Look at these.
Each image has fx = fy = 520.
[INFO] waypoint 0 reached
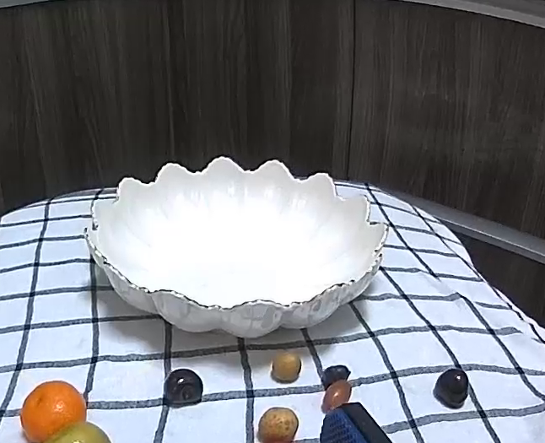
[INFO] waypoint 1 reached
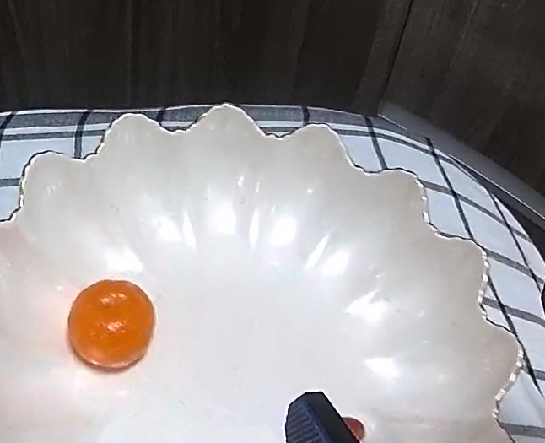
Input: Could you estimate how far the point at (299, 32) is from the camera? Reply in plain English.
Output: Estimated at 618 millimeters.
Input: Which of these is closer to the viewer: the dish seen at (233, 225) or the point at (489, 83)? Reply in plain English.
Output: The nearer one is the dish seen at (233, 225).
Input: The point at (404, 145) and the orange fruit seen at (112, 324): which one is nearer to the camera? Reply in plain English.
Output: That's the orange fruit seen at (112, 324).
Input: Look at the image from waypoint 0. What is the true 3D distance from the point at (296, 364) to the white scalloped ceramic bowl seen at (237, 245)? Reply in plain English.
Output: Around 207 millimeters.
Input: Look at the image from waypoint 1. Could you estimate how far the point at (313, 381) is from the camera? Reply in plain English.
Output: 280 millimeters.
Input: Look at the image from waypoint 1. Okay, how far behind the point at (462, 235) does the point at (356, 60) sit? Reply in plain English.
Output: The point at (356, 60) sits 205 millimeters further back.
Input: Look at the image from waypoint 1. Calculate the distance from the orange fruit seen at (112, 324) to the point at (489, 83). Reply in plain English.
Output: Around 486 millimeters.
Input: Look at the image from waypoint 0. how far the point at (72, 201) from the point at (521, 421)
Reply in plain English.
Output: Around 581 millimeters, point to point.
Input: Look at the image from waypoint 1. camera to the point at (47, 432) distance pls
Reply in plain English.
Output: Close to 208 millimeters.
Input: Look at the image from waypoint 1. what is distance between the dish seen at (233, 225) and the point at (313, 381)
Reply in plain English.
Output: Estimated: 110 millimeters.
